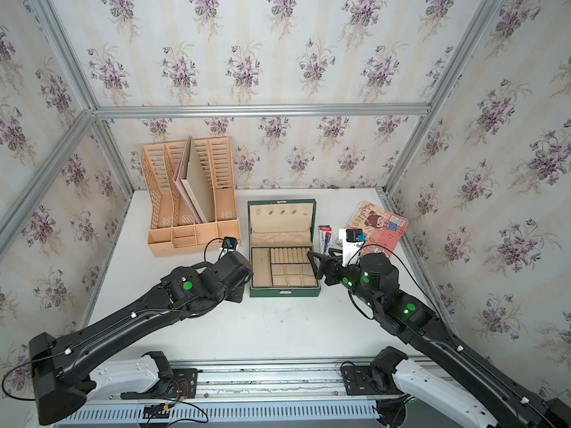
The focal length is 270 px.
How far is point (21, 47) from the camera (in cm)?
66.8
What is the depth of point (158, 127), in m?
1.05
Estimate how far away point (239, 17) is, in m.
0.79
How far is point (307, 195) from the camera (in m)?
1.22
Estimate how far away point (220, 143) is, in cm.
108.7
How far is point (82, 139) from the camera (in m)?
0.87
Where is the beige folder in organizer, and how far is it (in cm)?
(194, 182), 101.1 cm
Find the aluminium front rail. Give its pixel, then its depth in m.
(239, 381), 0.762 m
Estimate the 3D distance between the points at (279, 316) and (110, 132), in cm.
91.2
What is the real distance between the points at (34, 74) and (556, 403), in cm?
127.1
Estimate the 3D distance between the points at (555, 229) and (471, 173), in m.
0.28
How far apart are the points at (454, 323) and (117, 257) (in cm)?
120.1
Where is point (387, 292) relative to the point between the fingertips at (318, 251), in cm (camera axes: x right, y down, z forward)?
8.4, 5.3, -20.7
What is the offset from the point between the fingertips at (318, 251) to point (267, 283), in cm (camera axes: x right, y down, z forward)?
-13.2, 12.6, 15.2
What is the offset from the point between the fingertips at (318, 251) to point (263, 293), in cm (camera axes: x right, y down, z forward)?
-14.6, 15.6, 14.0
